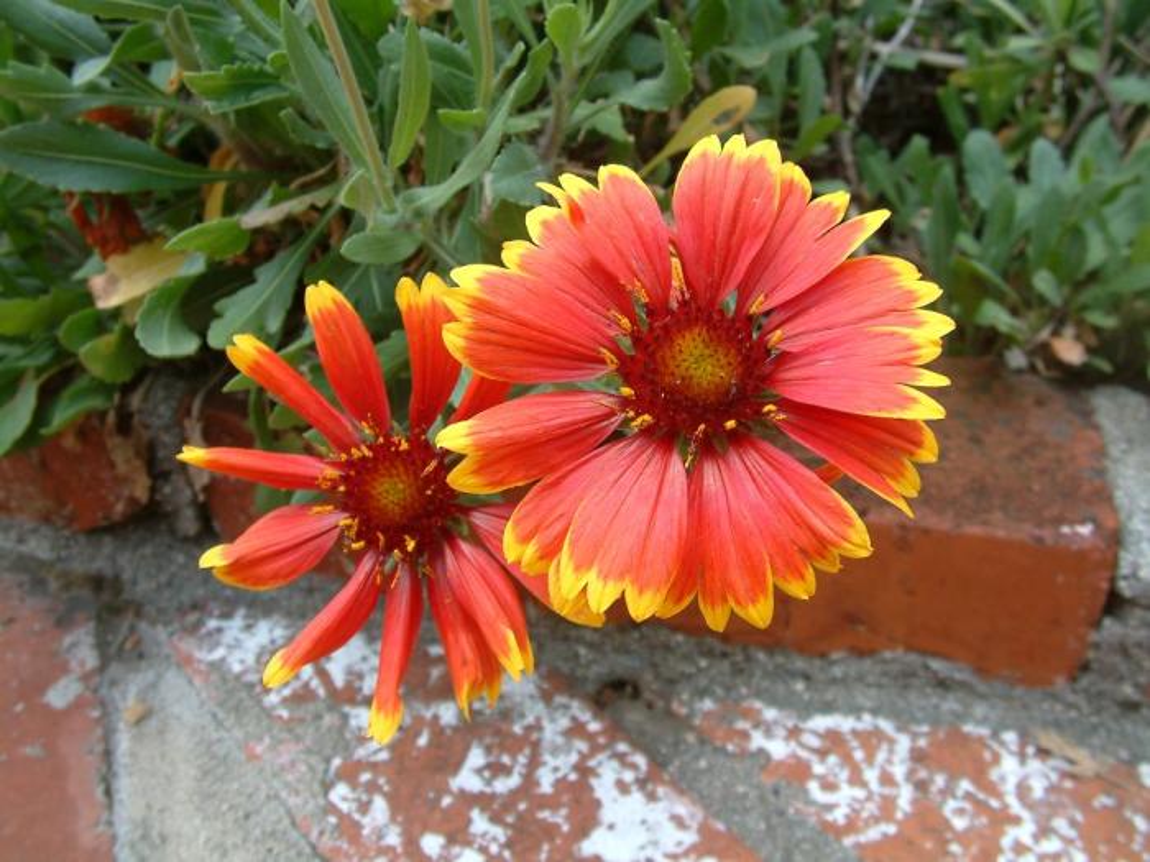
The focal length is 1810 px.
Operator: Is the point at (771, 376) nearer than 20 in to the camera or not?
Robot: yes
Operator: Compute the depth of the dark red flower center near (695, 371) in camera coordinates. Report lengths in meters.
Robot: It's 0.285 m away.
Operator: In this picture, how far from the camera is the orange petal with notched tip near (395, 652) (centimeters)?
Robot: About 30.2 cm.
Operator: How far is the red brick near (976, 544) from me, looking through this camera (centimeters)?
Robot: It's roughly 35.6 cm from the lens.
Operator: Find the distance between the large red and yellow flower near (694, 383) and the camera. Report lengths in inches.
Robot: It's 11.2 in away.
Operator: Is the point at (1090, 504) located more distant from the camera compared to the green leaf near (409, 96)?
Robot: yes
